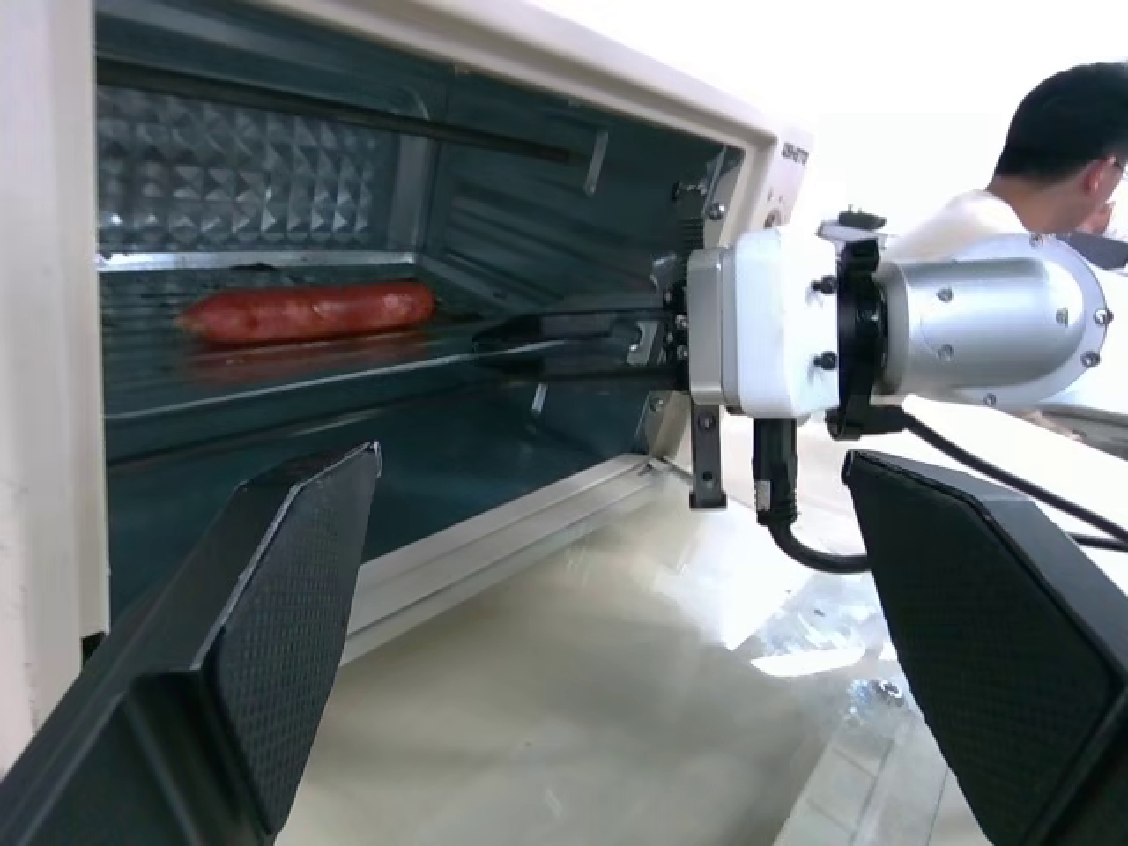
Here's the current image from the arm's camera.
In the real world, how wide is the red sausage?
(a) 14 mm
(b) 25 mm
b
Whats the length of the red sausage
(a) 116 mm
(b) 947 mm
(c) 234 mm
(d) 471 mm
a
